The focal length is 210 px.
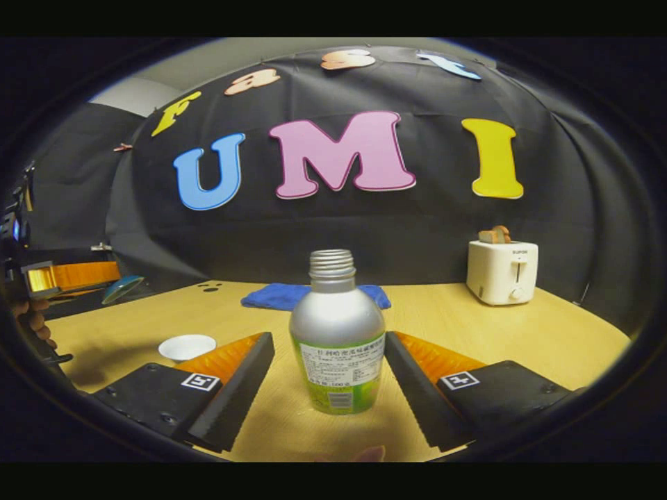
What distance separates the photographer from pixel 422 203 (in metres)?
0.478

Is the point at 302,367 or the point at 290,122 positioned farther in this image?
the point at 290,122

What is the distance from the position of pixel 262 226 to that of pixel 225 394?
56.1cm

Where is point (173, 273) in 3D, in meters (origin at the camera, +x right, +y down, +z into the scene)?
(-0.608, 0.087, 0.613)

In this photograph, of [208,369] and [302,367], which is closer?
[208,369]

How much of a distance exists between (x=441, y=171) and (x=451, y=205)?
10.4 centimetres

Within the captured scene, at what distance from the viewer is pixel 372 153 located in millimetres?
466

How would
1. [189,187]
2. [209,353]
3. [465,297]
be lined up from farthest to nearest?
[189,187]
[465,297]
[209,353]

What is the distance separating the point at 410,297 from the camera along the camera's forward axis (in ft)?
1.490

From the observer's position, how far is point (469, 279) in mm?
451

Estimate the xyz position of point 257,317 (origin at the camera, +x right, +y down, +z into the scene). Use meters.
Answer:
(-0.160, 0.158, 0.402)

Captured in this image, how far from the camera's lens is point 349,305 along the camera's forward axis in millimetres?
115

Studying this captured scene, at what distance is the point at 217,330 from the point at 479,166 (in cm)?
77.2

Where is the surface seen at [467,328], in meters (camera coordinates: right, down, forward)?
(0.231, 0.145, 0.275)

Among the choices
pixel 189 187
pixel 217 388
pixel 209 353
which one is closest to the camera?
pixel 217 388

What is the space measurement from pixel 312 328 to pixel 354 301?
30mm

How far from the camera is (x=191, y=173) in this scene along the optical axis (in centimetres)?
54.3

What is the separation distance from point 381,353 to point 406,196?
0.451m

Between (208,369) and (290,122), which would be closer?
(208,369)

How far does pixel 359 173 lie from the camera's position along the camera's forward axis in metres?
0.486

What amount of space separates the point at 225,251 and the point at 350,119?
0.595 metres

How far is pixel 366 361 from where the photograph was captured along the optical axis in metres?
0.111

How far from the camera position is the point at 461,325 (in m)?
0.291
